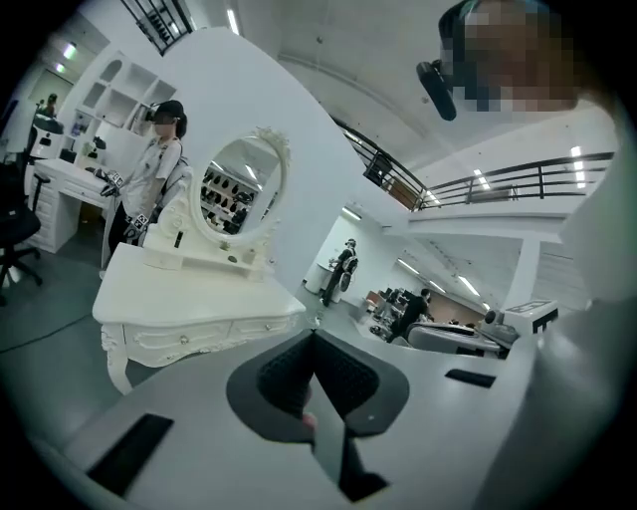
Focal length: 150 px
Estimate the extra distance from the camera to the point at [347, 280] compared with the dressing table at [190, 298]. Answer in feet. 9.0 ft
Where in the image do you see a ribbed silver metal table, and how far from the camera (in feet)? No ribbed silver metal table in this image
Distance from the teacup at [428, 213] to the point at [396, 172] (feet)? No teacup in this image
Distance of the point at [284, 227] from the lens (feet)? 3.4 ft
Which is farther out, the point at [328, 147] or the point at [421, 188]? The point at [421, 188]
